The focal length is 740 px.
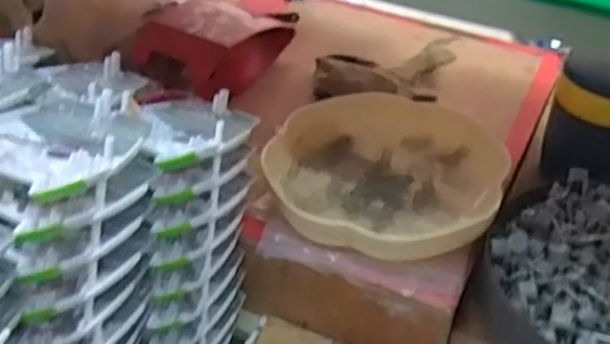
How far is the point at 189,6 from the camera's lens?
2.529 feet

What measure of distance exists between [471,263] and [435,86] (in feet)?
0.839

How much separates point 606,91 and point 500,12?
1.302 ft

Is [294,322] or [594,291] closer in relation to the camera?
[594,291]

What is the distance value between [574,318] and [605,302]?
1.14 inches

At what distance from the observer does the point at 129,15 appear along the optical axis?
79.3 cm

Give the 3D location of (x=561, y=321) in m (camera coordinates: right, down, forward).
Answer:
(0.179, 0.105, 0.520)

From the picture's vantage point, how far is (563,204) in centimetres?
60.7

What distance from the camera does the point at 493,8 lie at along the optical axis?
3.372 feet

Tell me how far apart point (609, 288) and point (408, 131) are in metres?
0.229

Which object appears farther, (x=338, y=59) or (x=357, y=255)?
(x=338, y=59)

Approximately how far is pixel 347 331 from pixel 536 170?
10.51 inches

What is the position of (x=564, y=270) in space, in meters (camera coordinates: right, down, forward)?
(0.193, 0.073, 0.553)

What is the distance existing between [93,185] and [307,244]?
222mm

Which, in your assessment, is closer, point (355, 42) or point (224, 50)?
point (224, 50)

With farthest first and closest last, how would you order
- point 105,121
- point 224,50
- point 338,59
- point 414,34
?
1. point 414,34
2. point 338,59
3. point 224,50
4. point 105,121

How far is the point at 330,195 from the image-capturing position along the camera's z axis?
613 mm

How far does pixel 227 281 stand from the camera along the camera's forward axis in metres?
0.576

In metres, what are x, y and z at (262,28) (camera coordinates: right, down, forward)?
(-0.044, -0.150, 0.769)

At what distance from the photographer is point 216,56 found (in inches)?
27.72

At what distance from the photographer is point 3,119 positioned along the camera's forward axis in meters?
0.441

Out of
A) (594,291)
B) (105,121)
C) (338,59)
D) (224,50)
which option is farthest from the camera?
(338,59)

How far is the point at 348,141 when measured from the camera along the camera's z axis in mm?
677
